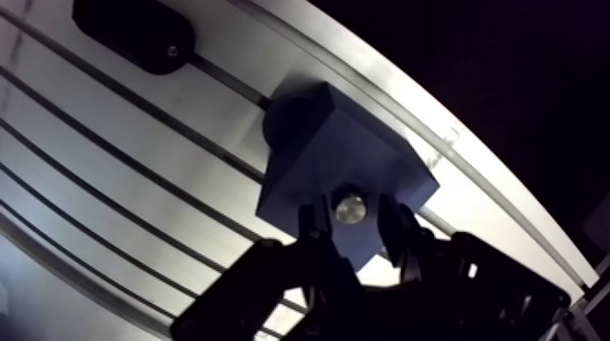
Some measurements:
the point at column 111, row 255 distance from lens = 305 millimeters
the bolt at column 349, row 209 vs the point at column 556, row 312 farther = the bolt at column 349, row 209
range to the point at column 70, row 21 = 209 millimeters
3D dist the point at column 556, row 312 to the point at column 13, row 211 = 448 millimeters
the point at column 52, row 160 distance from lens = 265 millimeters
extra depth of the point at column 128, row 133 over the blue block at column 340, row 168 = 72 millimeters
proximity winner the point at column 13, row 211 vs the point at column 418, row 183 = the point at column 418, row 183
